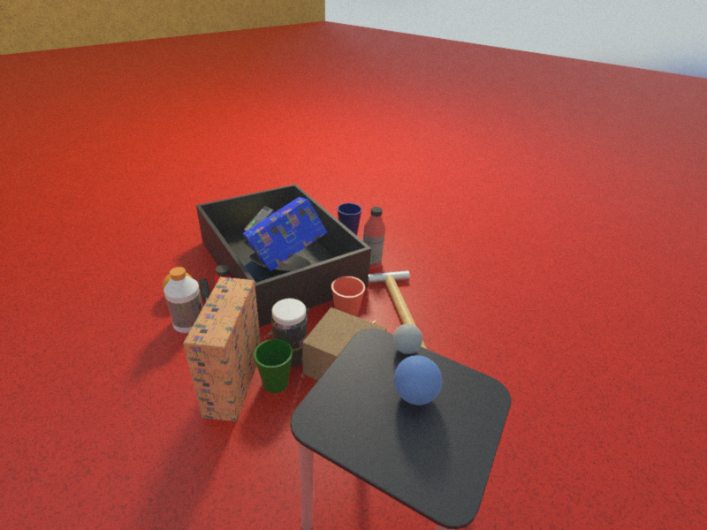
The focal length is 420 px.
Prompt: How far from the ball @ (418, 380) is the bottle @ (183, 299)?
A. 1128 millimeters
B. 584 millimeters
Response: B.

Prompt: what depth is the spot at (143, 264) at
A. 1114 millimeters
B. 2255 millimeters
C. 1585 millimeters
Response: A.

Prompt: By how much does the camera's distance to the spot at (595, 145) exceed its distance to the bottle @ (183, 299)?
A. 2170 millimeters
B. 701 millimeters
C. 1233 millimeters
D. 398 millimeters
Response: C.

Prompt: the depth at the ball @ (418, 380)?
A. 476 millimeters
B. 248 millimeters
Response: A.

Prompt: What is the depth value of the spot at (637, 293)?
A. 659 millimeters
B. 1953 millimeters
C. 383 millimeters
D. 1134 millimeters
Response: D.

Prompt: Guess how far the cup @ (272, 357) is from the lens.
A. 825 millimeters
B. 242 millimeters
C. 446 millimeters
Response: A.

